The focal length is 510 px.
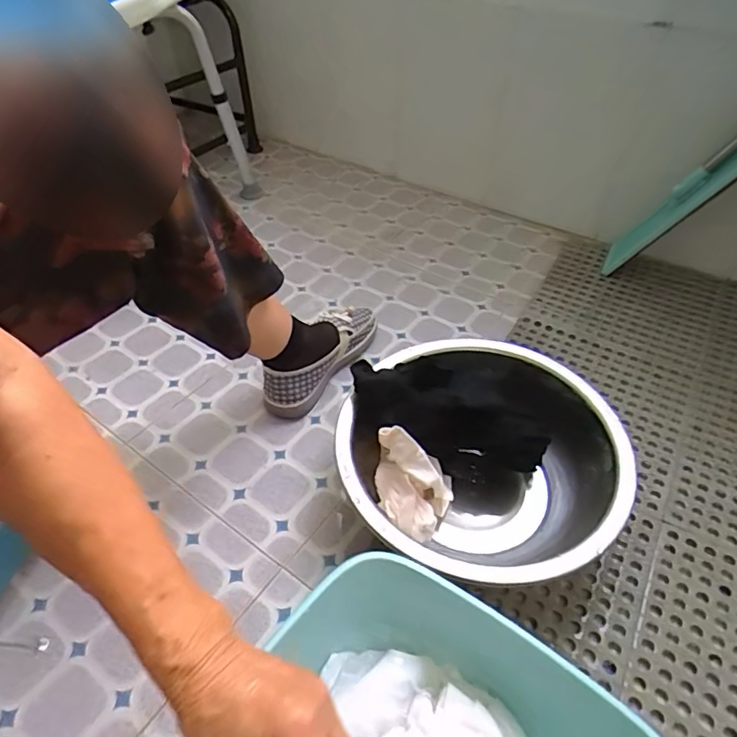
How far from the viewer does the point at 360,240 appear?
111.8cm

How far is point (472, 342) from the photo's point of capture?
0.71m

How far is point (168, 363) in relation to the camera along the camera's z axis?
2.732 feet

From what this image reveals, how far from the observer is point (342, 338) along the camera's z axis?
788mm

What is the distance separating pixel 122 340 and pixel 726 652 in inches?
36.21

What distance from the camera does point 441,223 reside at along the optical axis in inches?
45.91

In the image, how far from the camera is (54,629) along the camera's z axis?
549mm

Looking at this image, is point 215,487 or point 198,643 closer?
point 198,643

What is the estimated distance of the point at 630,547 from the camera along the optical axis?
0.60 m

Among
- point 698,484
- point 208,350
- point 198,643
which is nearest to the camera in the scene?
point 198,643

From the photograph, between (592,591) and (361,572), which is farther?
(592,591)

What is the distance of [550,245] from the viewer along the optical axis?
1077 millimetres

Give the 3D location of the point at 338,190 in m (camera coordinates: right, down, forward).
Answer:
(-0.076, -0.446, 1.282)

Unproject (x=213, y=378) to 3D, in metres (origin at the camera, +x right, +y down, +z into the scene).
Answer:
(-0.246, 0.016, 0.813)

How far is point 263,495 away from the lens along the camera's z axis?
0.66 m

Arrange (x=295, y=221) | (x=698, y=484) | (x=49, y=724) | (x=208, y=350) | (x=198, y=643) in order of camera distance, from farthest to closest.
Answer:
(x=295, y=221) → (x=208, y=350) → (x=698, y=484) → (x=49, y=724) → (x=198, y=643)

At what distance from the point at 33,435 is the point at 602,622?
21.81 inches

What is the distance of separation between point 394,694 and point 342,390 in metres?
0.44

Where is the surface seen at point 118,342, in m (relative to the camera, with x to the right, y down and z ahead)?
(-0.424, -0.044, 0.870)

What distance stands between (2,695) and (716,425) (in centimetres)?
91.3

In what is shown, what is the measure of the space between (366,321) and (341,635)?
0.48 metres

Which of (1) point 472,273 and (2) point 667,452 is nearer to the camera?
(2) point 667,452

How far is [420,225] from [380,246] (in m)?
0.12
